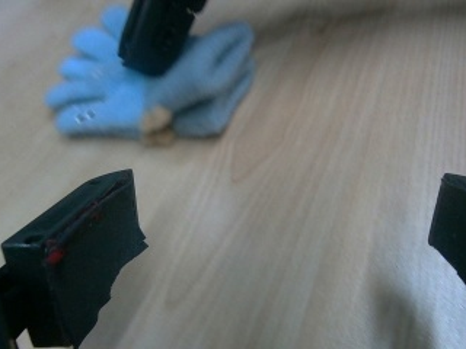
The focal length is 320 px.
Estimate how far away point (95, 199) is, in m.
0.074
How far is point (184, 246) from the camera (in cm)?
13.1
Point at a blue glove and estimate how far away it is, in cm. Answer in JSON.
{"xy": [109, 101], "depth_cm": 17.6}
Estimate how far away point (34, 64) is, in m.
0.244
